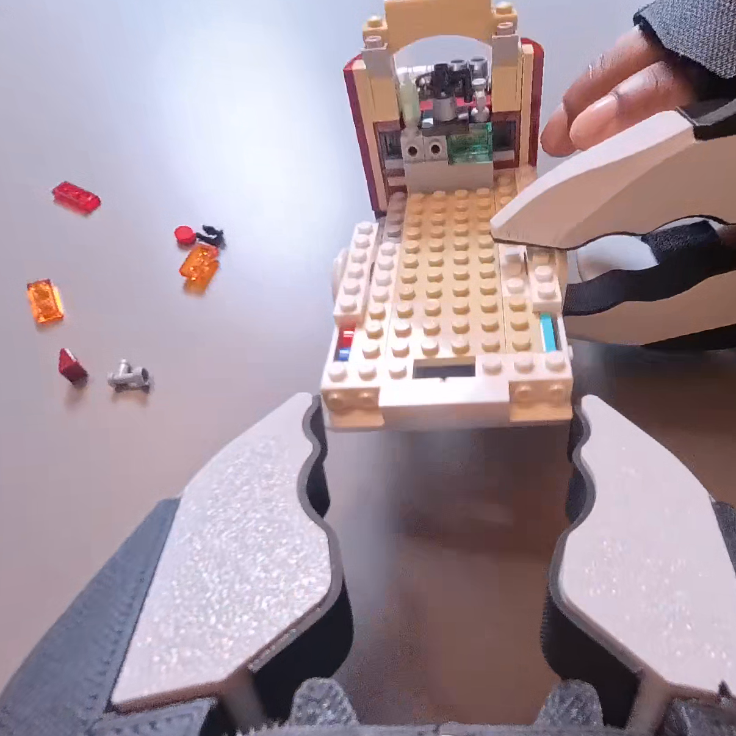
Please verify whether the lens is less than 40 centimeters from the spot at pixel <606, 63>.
yes
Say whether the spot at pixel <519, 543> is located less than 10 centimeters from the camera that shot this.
no
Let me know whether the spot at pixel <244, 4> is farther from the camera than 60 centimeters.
no
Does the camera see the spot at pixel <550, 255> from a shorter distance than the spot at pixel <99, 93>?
yes
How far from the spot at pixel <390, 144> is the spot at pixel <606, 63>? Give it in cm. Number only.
7.1
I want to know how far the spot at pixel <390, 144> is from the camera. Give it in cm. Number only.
17.5
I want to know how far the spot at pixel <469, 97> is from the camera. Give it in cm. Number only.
16.2
